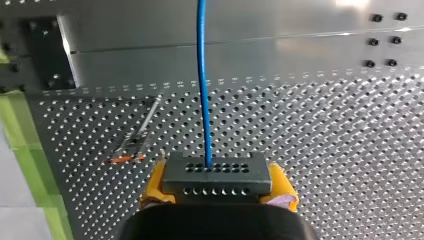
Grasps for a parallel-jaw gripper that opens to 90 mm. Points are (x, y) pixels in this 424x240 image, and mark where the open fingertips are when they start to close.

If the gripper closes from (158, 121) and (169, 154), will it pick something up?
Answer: No

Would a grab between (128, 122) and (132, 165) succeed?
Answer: Yes

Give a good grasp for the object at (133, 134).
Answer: [[105, 147], [158, 142]]

